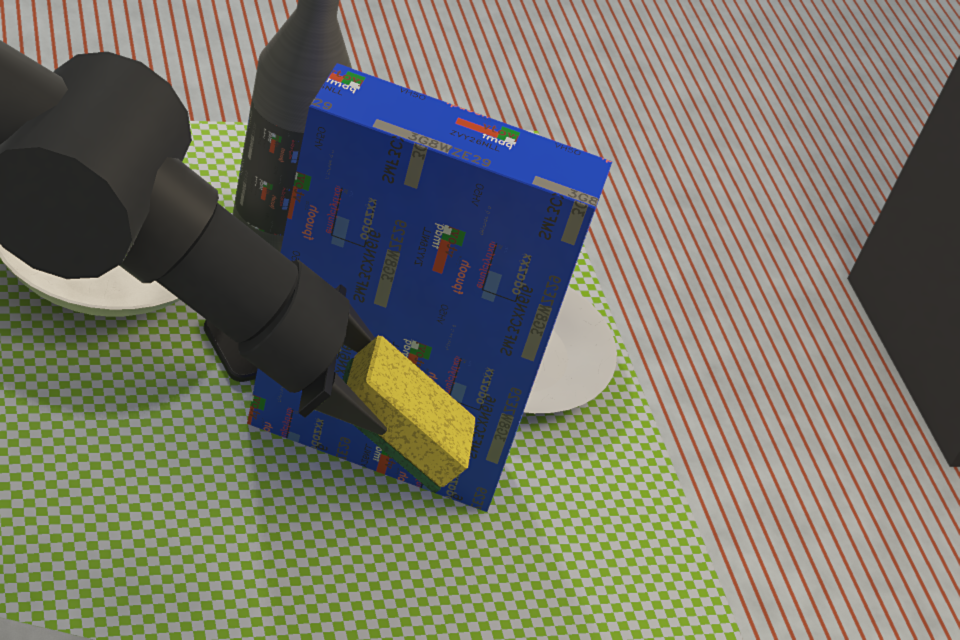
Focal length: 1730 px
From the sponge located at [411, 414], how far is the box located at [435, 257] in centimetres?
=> 14 cm.
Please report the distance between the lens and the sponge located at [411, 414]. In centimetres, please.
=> 108 cm.
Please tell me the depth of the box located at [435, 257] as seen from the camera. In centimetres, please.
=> 118 cm.
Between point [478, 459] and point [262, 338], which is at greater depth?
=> Point [478, 459].
